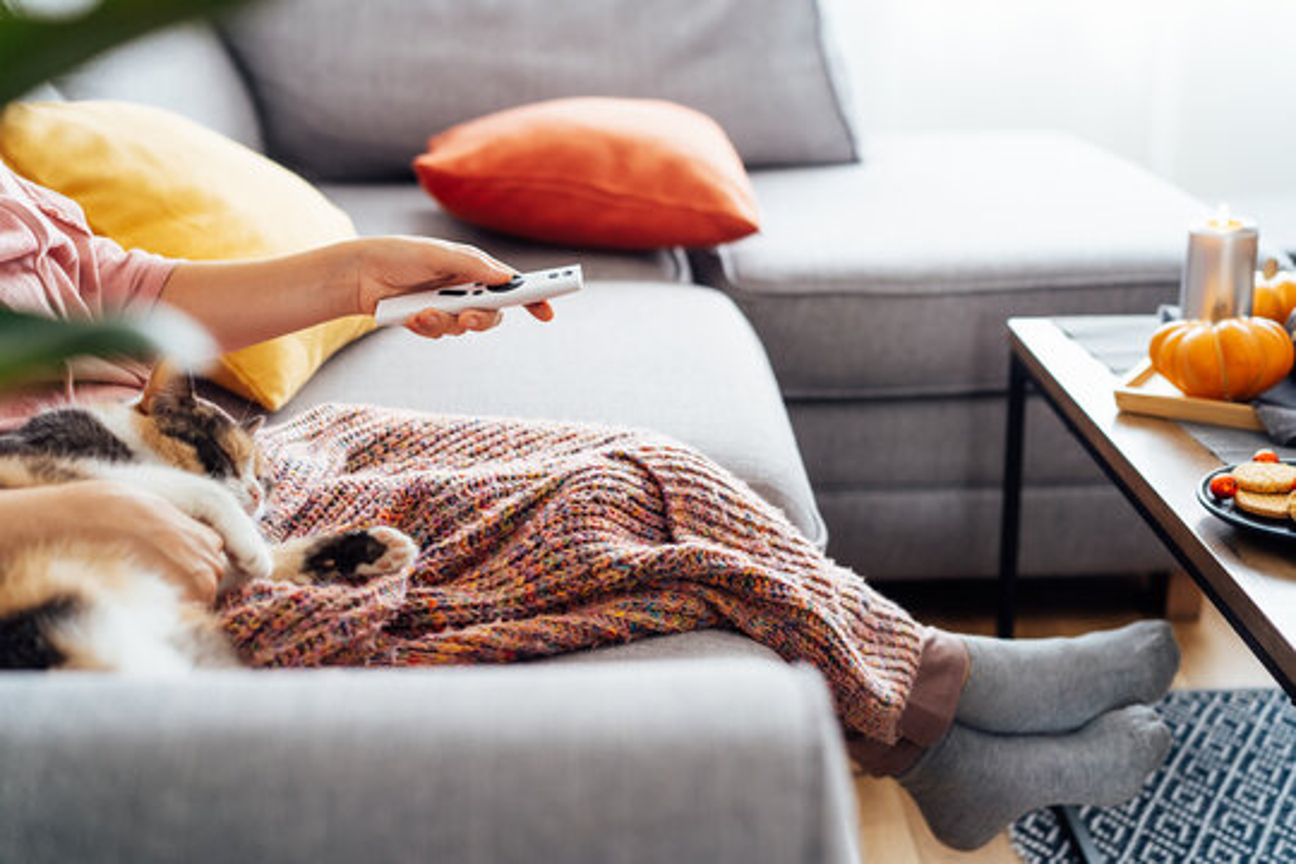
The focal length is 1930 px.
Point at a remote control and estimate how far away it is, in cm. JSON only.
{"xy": [483, 296], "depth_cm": 178.9}
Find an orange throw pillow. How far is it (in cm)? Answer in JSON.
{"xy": [594, 174], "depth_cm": 250.8}
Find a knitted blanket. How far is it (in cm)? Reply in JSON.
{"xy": [553, 555], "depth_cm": 161.3}
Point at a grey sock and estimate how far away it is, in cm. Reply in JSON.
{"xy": [1033, 774], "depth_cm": 186.8}
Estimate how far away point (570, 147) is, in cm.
253.2
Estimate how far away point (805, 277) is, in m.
2.459
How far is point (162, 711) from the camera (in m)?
1.187
